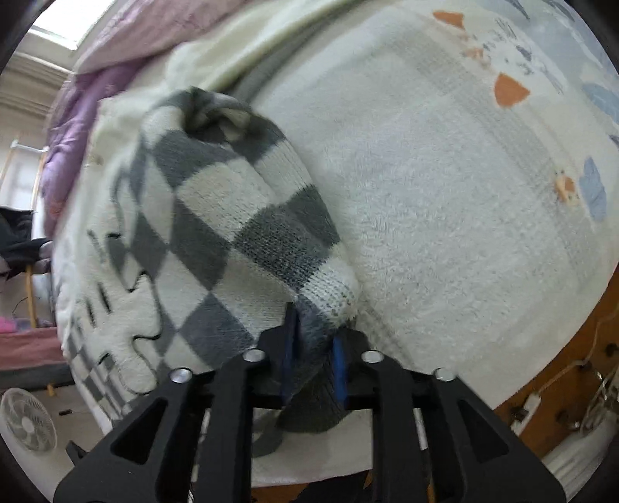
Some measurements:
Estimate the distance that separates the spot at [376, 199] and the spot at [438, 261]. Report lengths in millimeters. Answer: Looks like 63 millimeters.
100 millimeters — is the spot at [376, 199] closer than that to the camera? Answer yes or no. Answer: no
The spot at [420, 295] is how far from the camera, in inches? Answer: The spot at [420, 295] sits about 5.9 inches away.
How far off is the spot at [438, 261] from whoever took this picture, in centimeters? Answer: About 14.8 centimeters from the camera.
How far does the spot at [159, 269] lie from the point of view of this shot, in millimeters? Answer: Its depth is about 171 millimeters.
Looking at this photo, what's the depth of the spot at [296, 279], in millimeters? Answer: 125 millimeters.
